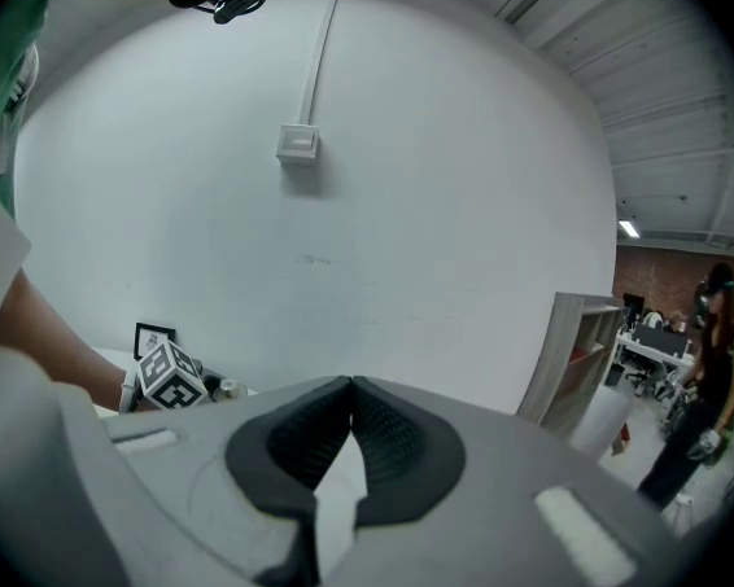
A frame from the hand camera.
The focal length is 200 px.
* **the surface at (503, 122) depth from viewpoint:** 47.4 centimetres
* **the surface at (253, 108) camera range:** 33.0 centimetres
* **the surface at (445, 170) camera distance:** 46.7 centimetres
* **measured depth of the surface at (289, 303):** 45.5 centimetres
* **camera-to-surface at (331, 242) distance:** 44.7 centimetres
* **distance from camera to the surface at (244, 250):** 40.8 centimetres
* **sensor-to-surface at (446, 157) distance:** 46.0 centimetres
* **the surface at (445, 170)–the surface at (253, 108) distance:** 54.5 centimetres
